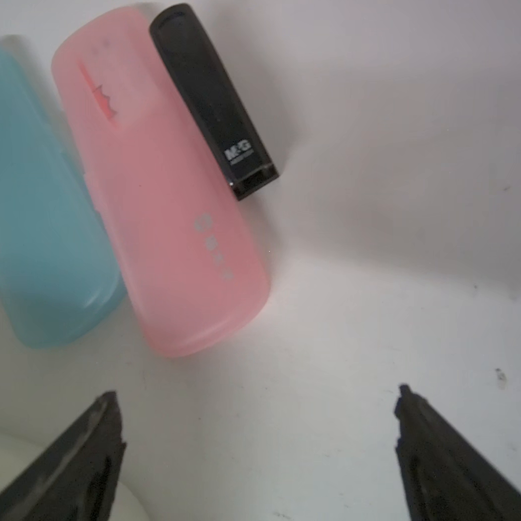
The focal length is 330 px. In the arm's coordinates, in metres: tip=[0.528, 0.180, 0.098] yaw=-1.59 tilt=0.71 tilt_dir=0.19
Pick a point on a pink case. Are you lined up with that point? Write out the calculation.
Pink case: at (159, 183)
Spot straight below the gripper: (288, 363)
Offset right in the image: about -0.074 m
Offset up in the image: about 0.093 m
Image right, in the arm's axes = (cos(yaw), sin(yaw)) = (cos(-1.59), sin(-1.59)) = (-0.019, -1.000)
Image up, in the arm's axes = (-sin(yaw), cos(yaw)) = (1.000, -0.019)
Move = offset right * image right + offset up * image up = -0.074 * (-0.019, -1.000) + 0.093 * (1.000, -0.019) = (0.094, 0.072) m
Goal = tip + move = (0.528, 0.180) + (0.094, 0.072) = (0.622, 0.252) m
Distance to move = sqrt(0.094^2 + 0.072^2) = 0.118 m
Lined up (within 0.02 m)? 0.118 >= 0.02, so no
